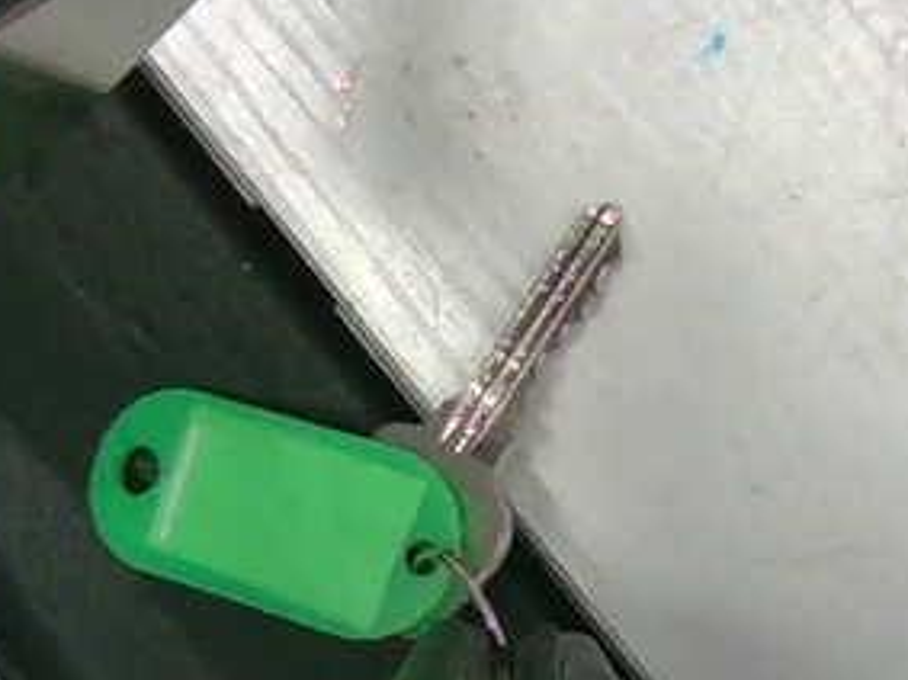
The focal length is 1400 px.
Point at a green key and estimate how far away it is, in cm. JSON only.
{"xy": [303, 521], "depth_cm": 15.7}
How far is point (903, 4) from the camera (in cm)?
15.1
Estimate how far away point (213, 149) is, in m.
0.17
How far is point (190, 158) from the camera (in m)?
0.17
